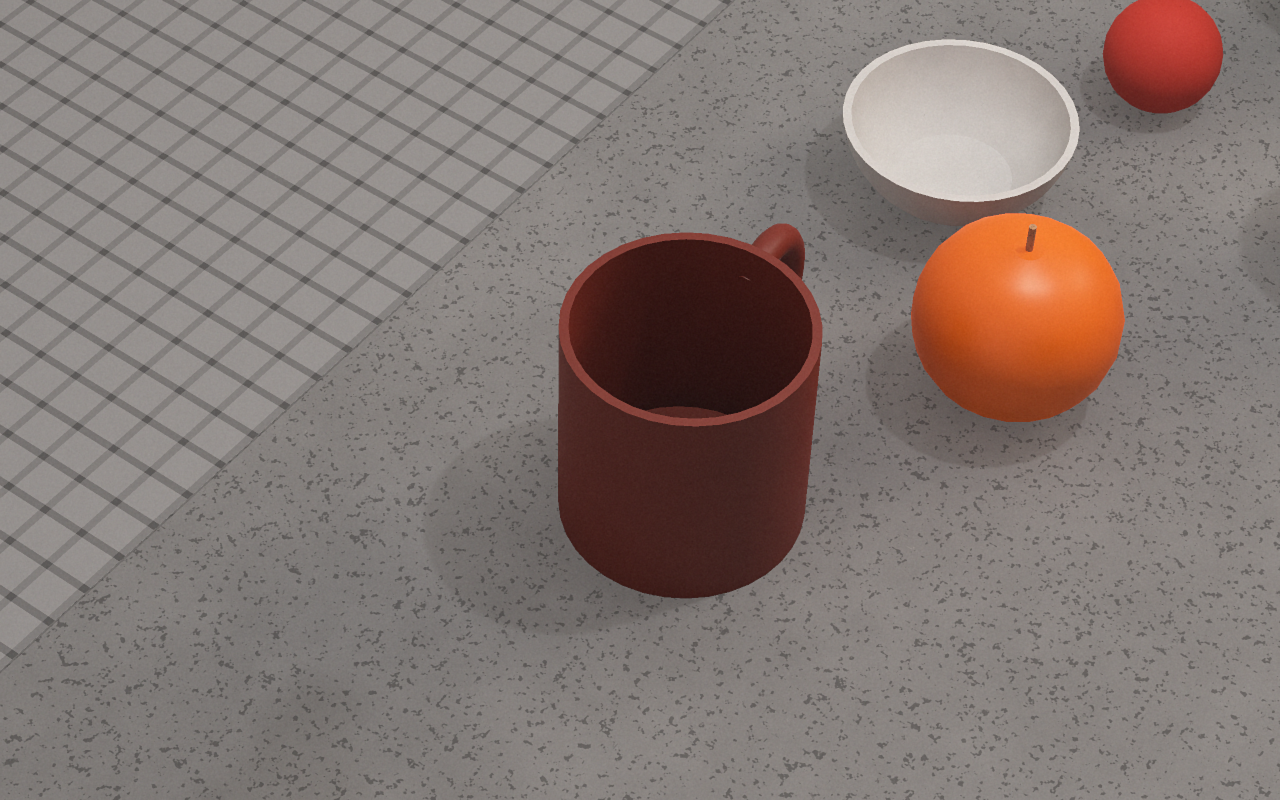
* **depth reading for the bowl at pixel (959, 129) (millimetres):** 1050
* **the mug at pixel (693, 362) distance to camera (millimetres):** 944
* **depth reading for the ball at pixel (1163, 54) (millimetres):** 1034
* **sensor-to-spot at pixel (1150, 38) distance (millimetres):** 1036
